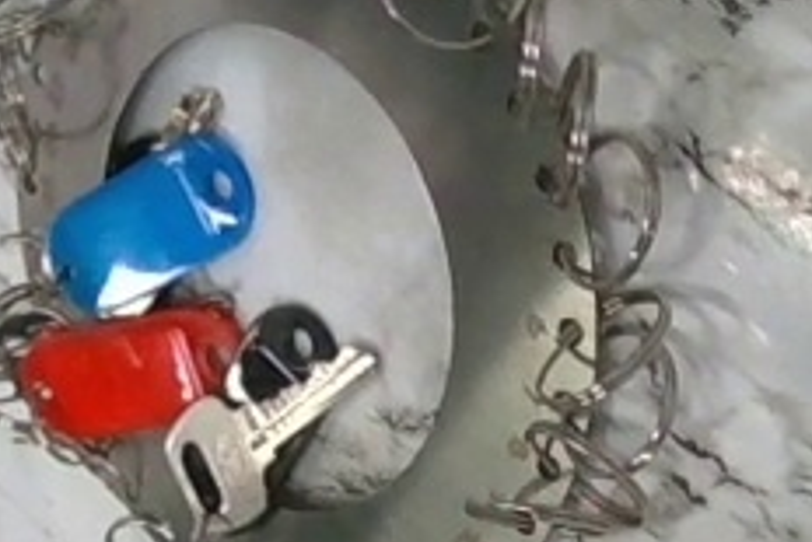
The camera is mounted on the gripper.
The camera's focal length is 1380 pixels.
1. Which edge of the photo, right or left, is the silver key at (222,449) farther from?
Right.
2. Suppose the image is mirrored across its vertical midline. Is the blue tag at (176,211) then right or left of centre?
Right.
3. Suppose the photo is turned upside down. Does the blue tag at (176,211) end up nearer the top than the silver key at (222,449)?
No.
